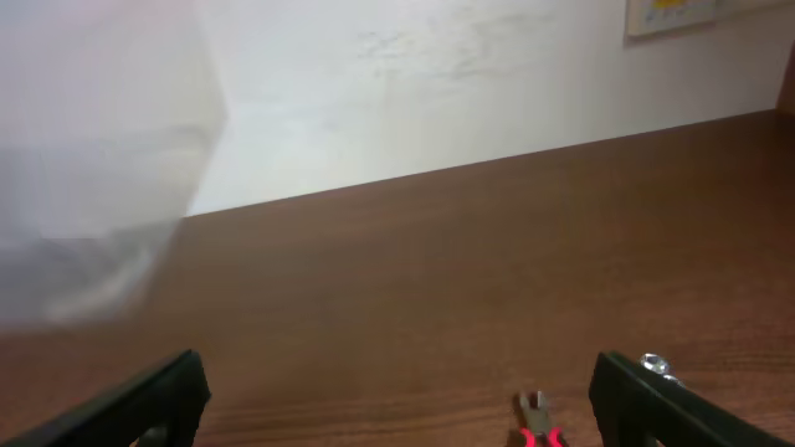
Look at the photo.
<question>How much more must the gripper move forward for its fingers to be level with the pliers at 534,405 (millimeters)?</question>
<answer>116</answer>
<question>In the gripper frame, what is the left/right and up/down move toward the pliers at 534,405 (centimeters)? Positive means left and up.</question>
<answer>-9.1, -14.5</answer>
